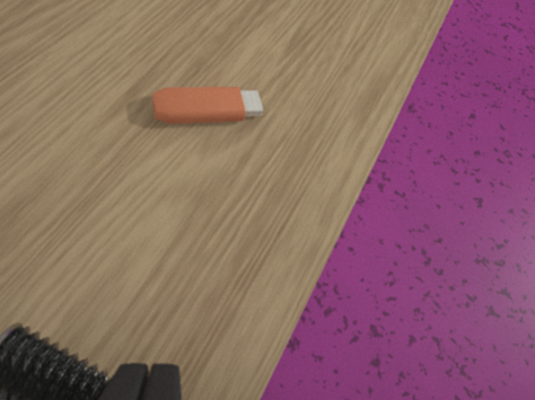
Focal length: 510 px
Question: how should the end effector move to reach the plug, relative to itself
Roughly is fine. Spell it out.
Answer: three millimetres to the right, thirteen millimetres up and one hundred thirty-one millimetres forward

Question: Gripper needs to go left or right to reach the bolt?
Answer: left

Question: Fingertips to the spot at (5, 293), what's the distance? Roughly is fine. Spell it out.
Answer: seventy-eight millimetres

